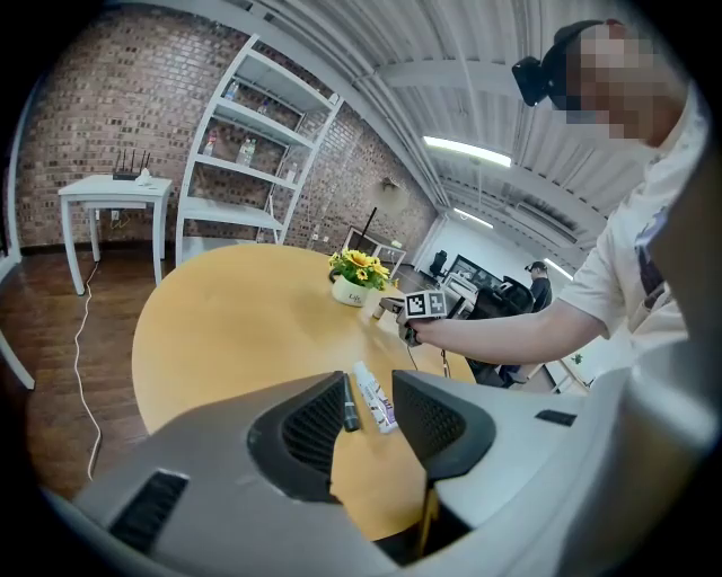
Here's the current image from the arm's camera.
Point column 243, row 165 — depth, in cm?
106.6 cm
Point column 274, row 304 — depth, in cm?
40.6 cm
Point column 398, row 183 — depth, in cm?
347.5 cm
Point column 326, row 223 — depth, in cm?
276.4 cm
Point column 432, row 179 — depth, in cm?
360.4 cm
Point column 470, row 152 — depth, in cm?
159.9 cm
